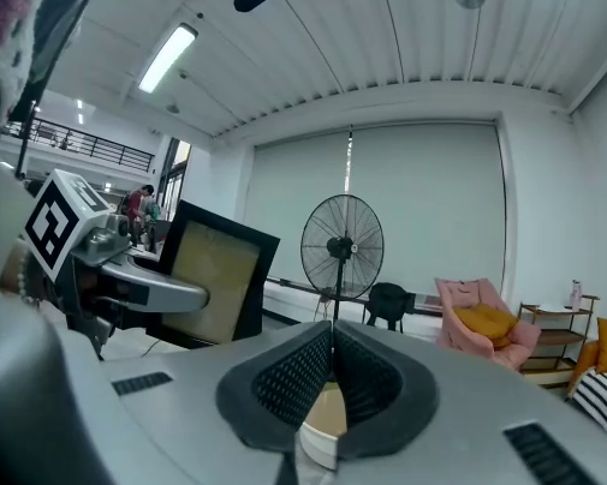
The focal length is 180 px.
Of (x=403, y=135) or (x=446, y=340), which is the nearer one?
(x=446, y=340)

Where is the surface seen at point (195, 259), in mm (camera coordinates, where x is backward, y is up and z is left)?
(-181, -18, 113)

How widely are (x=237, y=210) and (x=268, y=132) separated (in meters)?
1.291

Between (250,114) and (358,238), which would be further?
(250,114)

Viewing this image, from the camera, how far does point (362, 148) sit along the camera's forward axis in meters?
1.958

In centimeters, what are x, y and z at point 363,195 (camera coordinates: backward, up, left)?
(-193.1, 54.0, -67.0)

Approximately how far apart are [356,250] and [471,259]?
1.213 m

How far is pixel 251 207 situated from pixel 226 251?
2.821 m

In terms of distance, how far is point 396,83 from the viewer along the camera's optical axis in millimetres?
1455

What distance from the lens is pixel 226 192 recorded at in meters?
2.928

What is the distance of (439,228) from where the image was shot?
1.483m

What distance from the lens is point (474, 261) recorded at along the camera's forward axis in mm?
1276

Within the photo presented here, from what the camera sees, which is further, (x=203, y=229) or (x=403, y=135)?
(x=403, y=135)

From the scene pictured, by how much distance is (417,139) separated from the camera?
63.12 inches

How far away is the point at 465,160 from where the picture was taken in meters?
1.317

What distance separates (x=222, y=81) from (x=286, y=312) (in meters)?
2.986

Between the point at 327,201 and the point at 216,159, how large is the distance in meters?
2.980

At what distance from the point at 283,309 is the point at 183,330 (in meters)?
2.167

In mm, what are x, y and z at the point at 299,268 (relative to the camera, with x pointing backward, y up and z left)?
(-2352, -333, 50)

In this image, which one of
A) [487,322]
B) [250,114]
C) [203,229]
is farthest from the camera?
[250,114]

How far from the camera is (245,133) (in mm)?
2749

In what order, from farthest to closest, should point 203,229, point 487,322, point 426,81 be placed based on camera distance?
point 426,81, point 487,322, point 203,229

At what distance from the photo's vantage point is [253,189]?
9.451 feet
